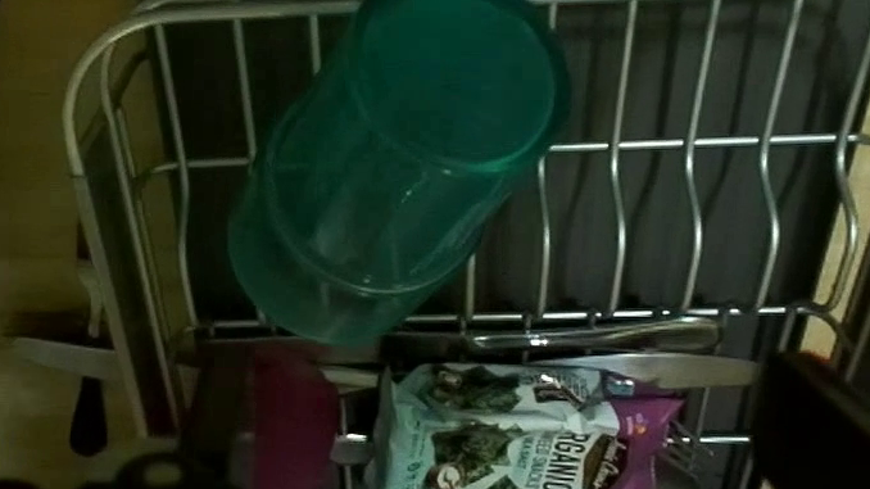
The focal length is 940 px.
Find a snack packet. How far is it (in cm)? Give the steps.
Pixel: (519, 443)
Endpoints: (375, 435), (661, 449)
Span in the image = sqrt((661 - 375)^2 + (449 - 435)^2) = 286 px
Real span ≈ 13.6 cm
Distance from the camera = focal length * real span / span in the image = 940 * 13.6 / 286 = 44.7 cm
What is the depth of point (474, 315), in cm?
45.1
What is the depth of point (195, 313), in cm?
41.7
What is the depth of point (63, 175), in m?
0.48
